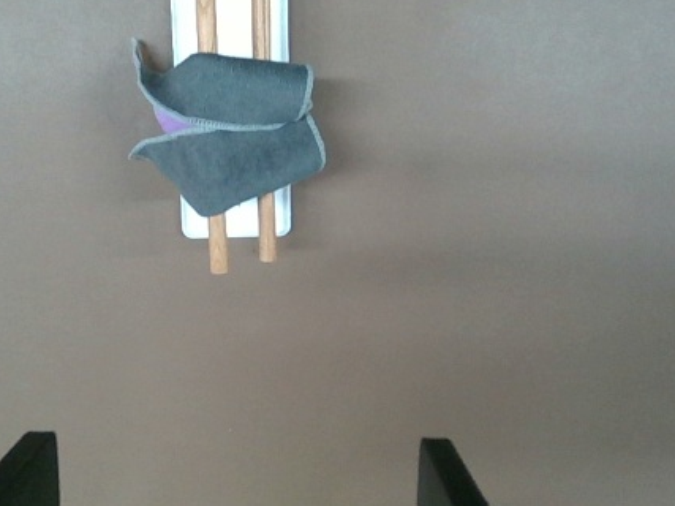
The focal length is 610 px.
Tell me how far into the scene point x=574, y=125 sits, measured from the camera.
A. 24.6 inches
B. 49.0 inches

A

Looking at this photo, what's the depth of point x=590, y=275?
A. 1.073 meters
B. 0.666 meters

B

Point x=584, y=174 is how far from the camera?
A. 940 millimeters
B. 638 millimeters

B

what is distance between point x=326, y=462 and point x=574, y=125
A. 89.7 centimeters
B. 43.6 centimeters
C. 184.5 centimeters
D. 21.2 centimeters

B

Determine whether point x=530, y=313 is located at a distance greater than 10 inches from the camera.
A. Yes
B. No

A

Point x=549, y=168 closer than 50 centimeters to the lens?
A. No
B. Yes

A

